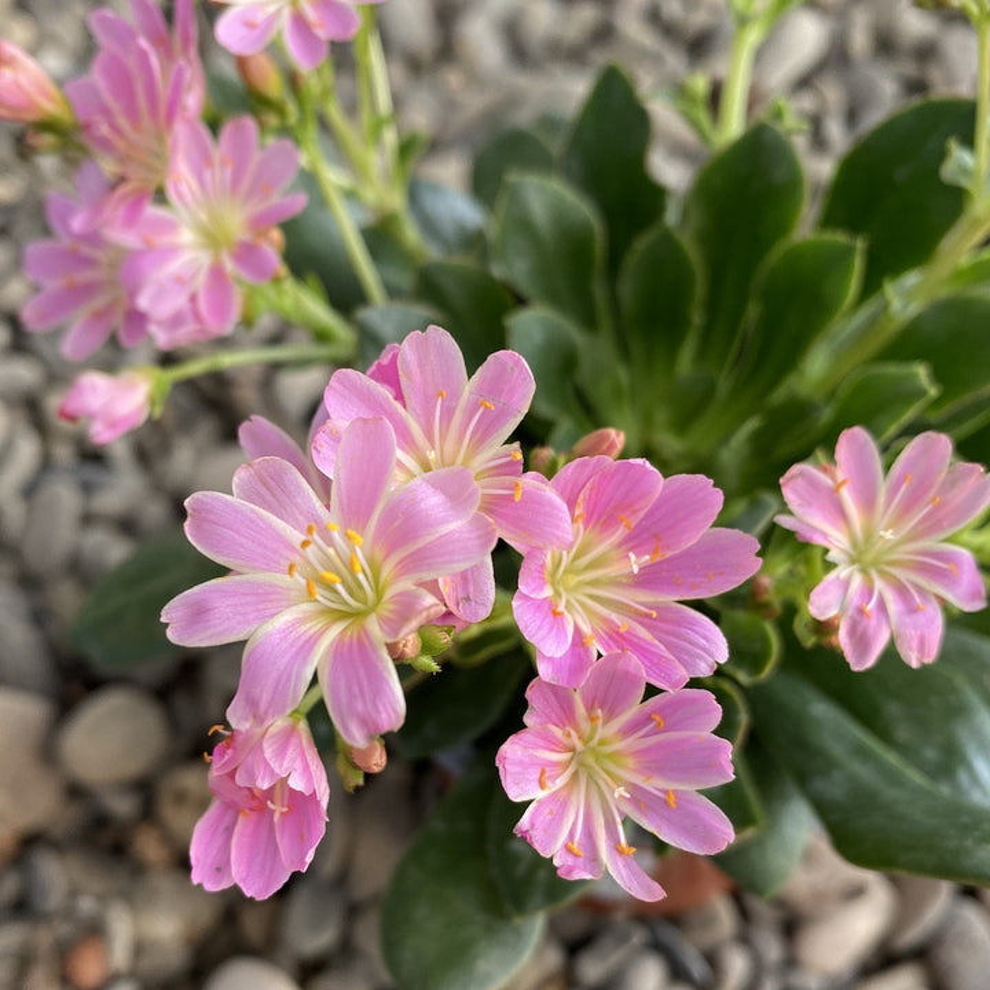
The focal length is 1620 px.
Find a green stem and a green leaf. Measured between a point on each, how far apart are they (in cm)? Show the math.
Green stem: at (337, 202), depth: about 20.8 cm
Green leaf: at (739, 228), depth: about 22.6 cm
Difference across the image: about 5.4 cm
Depth difference = 22.6 - 20.8 = 1.8 cm
Distance = sqrt(difference across the image^2 + depth difference^2) = sqrt(5.4^2 + 1.8^2) = 5.7 cm
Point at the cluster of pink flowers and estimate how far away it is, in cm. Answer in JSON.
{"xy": [426, 567], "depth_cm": 14.6}
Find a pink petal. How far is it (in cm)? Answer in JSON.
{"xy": [228, 608], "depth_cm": 14.8}
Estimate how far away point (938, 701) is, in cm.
20.1
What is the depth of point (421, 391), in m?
0.15
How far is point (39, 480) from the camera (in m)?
0.28
